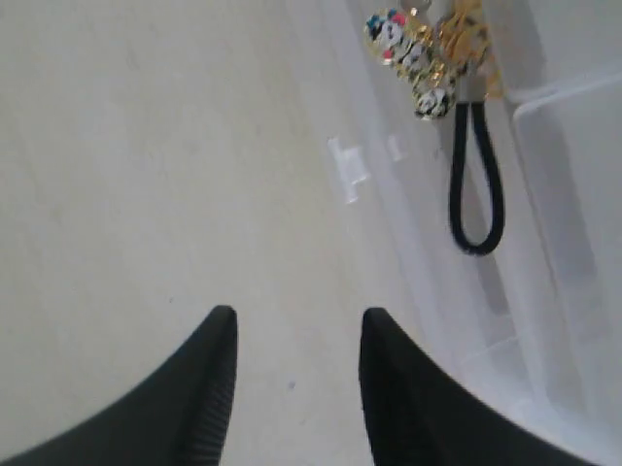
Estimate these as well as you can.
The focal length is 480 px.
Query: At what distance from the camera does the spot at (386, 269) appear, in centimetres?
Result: Close to 32.5 centimetres.
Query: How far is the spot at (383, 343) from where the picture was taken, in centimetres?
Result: 9.7 centimetres, roughly.
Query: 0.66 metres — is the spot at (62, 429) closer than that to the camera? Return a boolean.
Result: true
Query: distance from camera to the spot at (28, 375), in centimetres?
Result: Looks like 28.2 centimetres.
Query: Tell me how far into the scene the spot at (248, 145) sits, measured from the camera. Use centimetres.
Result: I'd estimate 30.6 centimetres.
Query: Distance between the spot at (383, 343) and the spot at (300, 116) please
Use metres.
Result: It's about 0.234 metres.
